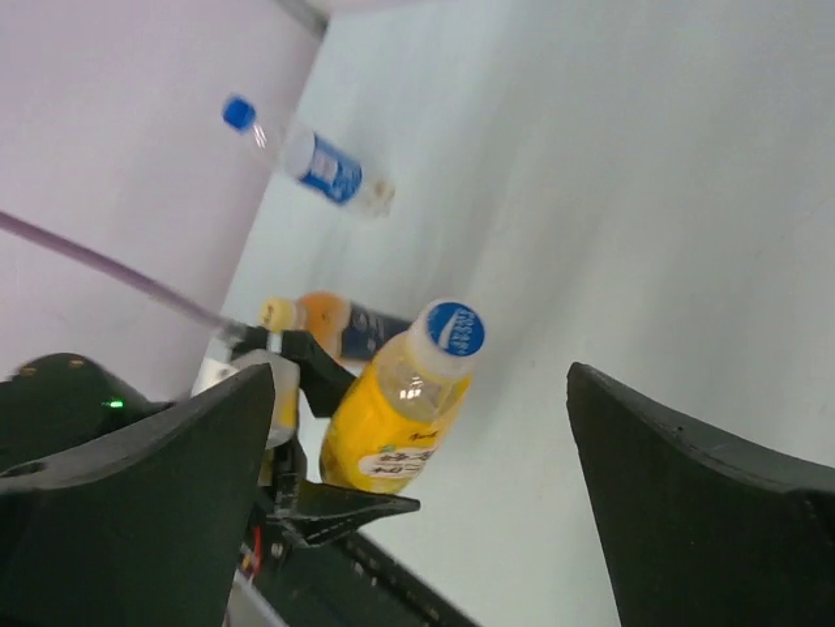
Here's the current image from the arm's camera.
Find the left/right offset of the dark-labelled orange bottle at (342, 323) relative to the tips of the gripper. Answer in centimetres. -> Maybe 7.1 centimetres left.
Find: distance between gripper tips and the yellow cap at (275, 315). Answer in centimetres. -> 29.1 centimetres in a straight line.
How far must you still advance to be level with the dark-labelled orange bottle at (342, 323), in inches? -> 7.9 inches more.
